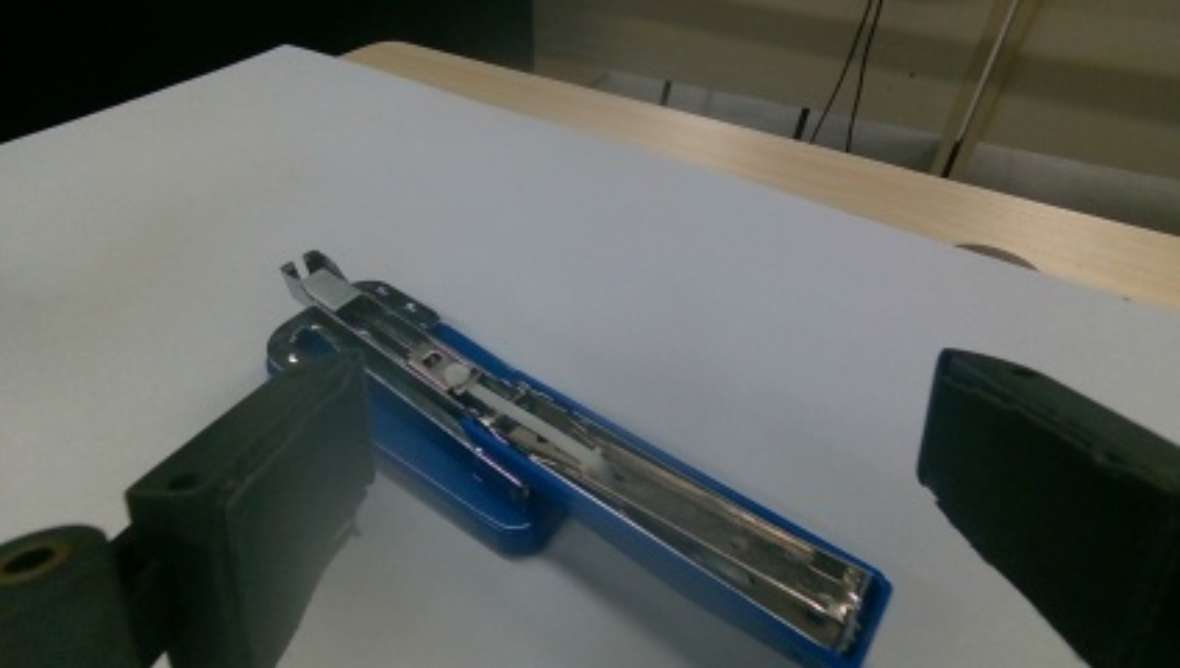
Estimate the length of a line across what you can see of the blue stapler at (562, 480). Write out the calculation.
Physical size ~ 4.6 cm
Edges: (519, 555), (599, 418)
Size in pixels = sqrt((599 - 519)**2 + (555 - 418)**2) = 159 px
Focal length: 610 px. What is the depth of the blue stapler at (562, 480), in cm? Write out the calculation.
Distance from the camera = focal length * physical size / size in pixels = 610 * 4.6 / 159 = 17.6 cm
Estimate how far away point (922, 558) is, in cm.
17.1
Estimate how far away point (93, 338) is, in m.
0.252
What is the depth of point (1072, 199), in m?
1.192
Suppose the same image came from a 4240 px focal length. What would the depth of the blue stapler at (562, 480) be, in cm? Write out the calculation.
Distance from the camera = focal length * physical size / size in pixels = 4240 * 4.6 / 159 = 122.7 cm
